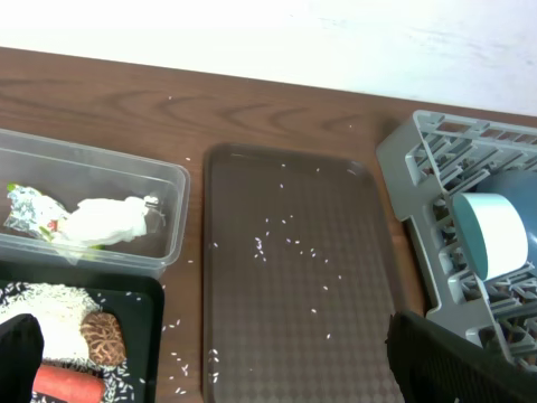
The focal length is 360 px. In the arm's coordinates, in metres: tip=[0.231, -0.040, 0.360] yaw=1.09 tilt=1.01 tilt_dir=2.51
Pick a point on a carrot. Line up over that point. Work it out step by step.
Carrot: pixel (74, 386)
Where the gripper would land: (136, 397)
Gap right in the picture ≈ -0.064 m
Gap up in the picture ≈ 0.007 m
Picture right, in the arm's axes = (cos(yaw), sin(yaw)) = (cos(1.09), sin(1.09)) = (0.462, 0.887)
Picture up, in the arm's axes = (-sin(yaw), cos(yaw)) = (-0.887, 0.462)
Move = gap right · picture right + gap up · picture up = -0.064 · (0.462, 0.887) + 0.007 · (-0.887, 0.462) = (-0.036, -0.054) m
Target = tip + move = (0.231, -0.040) + (-0.036, -0.054) = (0.195, -0.094) m
Length of the move = √((-0.036)² + (-0.054)²) = 0.065 m
Lined up before moving (within 0.02 m)? 0.065 ≥ 0.02, so no
